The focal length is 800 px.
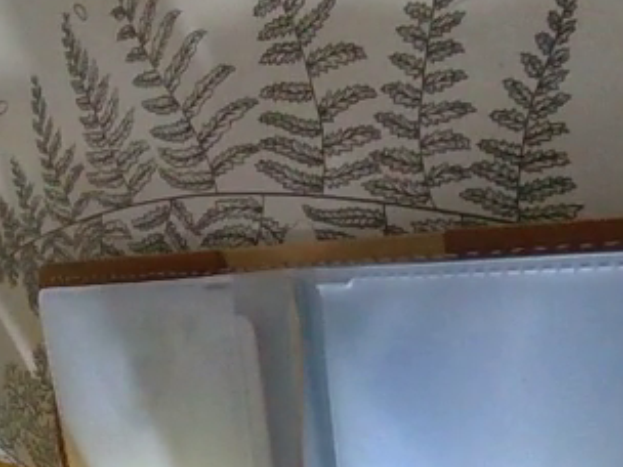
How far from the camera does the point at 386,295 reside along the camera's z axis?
116mm

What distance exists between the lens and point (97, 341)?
15.7cm

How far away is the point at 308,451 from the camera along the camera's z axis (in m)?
0.13

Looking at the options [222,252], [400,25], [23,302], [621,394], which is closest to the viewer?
[621,394]

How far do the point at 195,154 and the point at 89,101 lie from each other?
0.04 m

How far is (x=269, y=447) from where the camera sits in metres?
0.13

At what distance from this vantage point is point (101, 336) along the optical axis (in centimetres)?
15.7

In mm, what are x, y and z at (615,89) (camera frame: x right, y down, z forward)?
(37, -17, 98)

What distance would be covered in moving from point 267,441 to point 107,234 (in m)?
0.06

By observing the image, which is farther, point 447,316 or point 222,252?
point 222,252

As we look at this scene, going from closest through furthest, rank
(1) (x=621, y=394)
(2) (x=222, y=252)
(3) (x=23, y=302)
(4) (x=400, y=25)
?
(1) (x=621, y=394) → (4) (x=400, y=25) → (2) (x=222, y=252) → (3) (x=23, y=302)

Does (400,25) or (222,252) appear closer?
(400,25)

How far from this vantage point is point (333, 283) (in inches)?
4.80

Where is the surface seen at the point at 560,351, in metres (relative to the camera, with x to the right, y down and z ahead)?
(0.031, 0.015, 0.098)

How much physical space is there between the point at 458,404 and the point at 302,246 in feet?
0.13

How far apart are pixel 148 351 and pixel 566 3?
9.3 cm

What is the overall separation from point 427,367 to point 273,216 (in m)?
0.04

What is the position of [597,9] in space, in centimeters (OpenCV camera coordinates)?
(3.4, -2.7, 9.9)

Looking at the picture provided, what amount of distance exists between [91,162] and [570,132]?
4.09 inches

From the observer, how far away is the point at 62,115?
0.17m

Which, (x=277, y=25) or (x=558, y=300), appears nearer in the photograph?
(x=558, y=300)

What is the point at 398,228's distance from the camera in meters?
0.12

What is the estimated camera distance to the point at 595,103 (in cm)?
10.0
